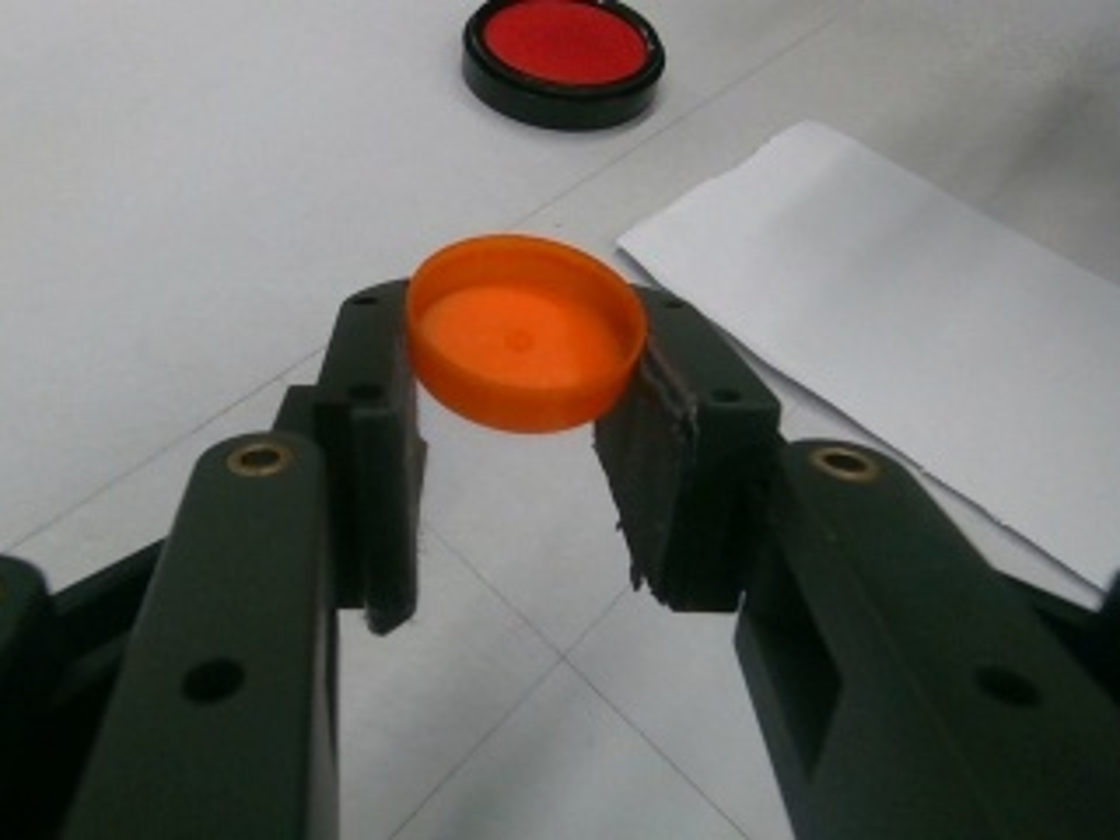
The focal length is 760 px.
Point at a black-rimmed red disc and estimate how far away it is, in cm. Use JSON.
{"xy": [565, 57], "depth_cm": 25.2}
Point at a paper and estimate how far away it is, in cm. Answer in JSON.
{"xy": [985, 355], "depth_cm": 20.5}
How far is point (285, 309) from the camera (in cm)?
19.7
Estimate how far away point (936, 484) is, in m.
0.181
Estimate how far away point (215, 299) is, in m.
0.198
